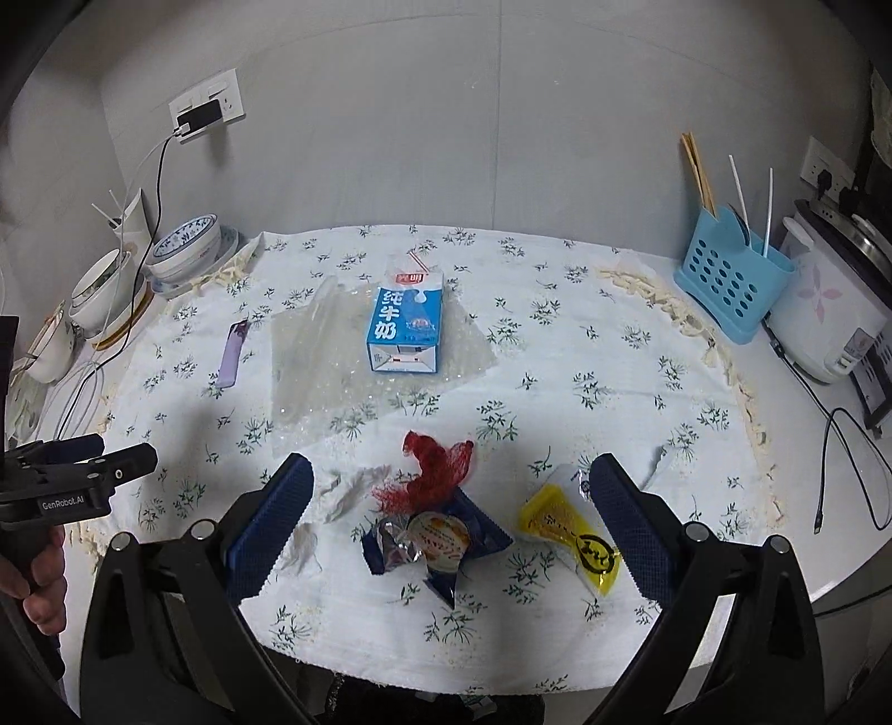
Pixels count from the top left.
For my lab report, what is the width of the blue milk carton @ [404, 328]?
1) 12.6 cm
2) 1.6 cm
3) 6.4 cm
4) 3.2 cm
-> 3
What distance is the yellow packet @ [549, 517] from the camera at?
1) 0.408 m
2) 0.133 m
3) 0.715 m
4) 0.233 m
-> 4
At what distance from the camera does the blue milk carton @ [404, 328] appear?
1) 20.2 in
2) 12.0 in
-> 2
